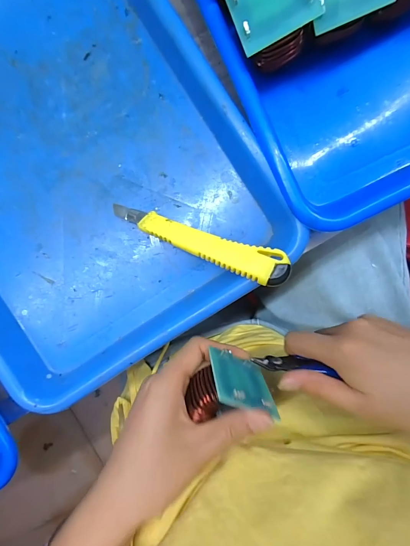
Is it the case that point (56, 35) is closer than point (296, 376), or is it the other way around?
point (296, 376)

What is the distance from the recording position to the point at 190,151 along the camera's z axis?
220 millimetres

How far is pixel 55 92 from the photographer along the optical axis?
22.2 centimetres

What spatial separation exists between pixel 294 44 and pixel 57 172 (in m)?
0.193

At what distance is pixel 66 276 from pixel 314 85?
0.239 metres

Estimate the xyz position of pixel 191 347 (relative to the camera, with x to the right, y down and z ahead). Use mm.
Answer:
(-10, 52, 198)

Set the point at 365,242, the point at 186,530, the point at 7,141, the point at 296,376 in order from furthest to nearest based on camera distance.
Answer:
the point at 365,242
the point at 7,141
the point at 296,376
the point at 186,530

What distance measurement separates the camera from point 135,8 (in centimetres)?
21.4

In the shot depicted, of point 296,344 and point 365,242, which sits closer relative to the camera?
point 296,344

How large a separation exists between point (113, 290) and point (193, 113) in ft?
0.494

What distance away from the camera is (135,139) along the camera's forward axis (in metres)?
0.221

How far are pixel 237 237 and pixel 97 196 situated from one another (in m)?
0.116

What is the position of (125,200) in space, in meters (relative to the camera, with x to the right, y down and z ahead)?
(-0.063, -0.057, 0.224)

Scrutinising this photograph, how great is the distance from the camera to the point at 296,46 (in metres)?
0.187

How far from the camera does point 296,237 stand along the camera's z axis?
0.635 ft

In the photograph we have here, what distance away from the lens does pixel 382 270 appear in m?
0.281

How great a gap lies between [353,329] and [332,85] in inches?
7.02

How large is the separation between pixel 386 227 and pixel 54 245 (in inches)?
12.07

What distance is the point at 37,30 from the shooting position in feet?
0.727

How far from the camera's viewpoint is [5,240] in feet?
0.757

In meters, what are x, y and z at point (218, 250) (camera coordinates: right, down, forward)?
(0.009, -0.015, 0.194)

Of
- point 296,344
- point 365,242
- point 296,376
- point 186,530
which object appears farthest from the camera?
point 365,242

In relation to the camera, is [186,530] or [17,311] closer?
[186,530]
